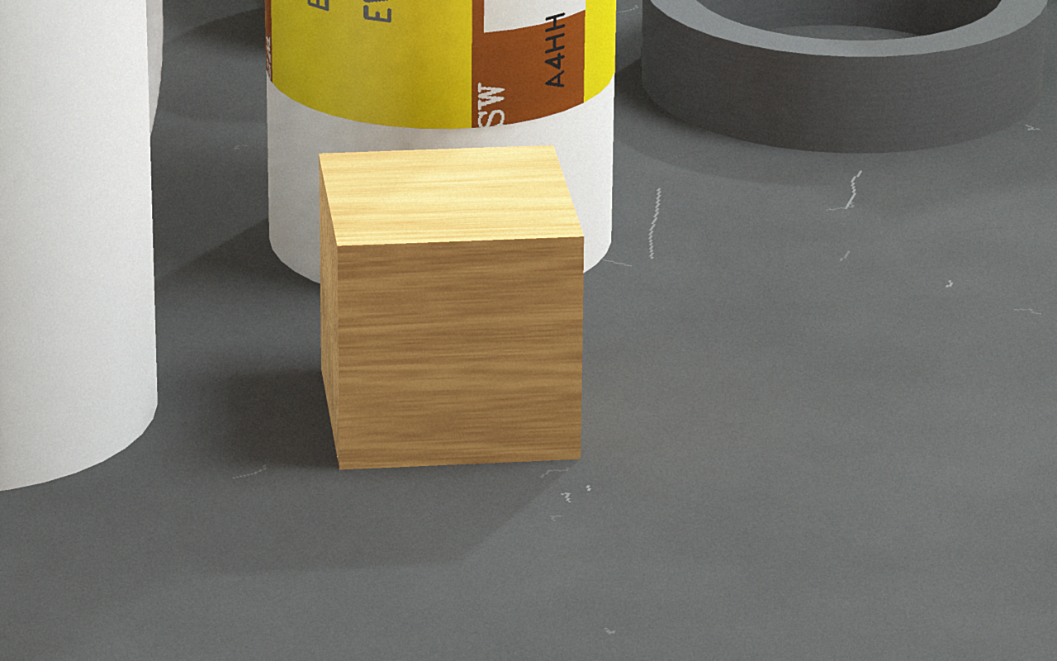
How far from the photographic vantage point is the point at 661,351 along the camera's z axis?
2.956 ft

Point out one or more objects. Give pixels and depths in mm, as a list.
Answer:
- block (450, 306): 837 mm

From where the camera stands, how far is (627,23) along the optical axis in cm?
108.3

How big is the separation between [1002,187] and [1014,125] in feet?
0.131

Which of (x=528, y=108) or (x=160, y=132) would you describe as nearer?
(x=528, y=108)

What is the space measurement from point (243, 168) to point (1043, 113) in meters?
0.193

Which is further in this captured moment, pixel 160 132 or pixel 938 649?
pixel 160 132

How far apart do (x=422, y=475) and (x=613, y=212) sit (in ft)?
0.462

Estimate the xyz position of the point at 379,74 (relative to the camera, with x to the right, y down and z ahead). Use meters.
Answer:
(-0.031, -0.054, 0.904)

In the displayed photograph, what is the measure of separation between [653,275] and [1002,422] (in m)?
0.100

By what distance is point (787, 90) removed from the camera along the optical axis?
3.282 feet

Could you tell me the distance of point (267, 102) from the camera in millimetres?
939

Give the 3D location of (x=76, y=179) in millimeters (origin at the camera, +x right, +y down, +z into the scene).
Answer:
(-86, -29, 823)

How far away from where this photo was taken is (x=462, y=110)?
0.905 meters

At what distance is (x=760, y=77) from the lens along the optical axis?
100.2cm

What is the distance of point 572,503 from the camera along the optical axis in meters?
0.836

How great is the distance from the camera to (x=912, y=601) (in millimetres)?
800

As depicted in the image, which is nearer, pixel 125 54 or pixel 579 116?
pixel 125 54
